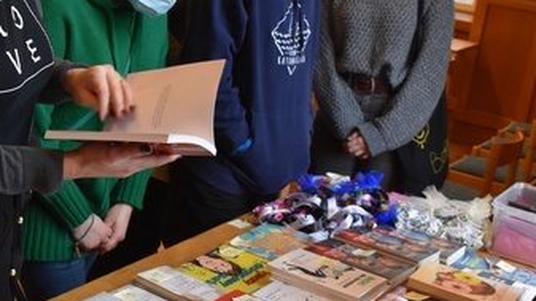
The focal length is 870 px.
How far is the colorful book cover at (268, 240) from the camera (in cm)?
202.3
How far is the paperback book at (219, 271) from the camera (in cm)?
182.6
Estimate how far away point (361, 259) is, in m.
1.94
